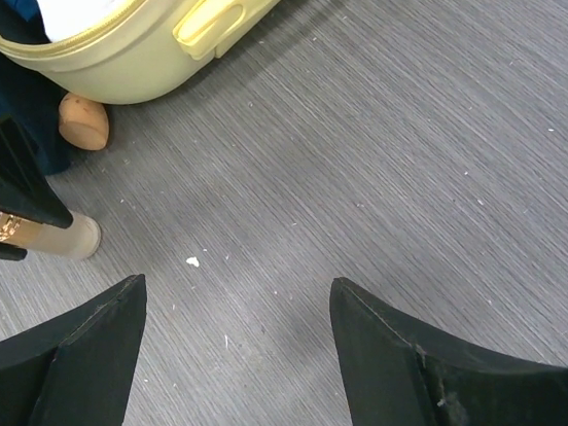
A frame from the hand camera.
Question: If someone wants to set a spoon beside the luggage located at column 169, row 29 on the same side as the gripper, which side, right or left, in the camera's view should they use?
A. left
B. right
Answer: B. right

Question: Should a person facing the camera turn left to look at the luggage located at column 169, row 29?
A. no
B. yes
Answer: A. no

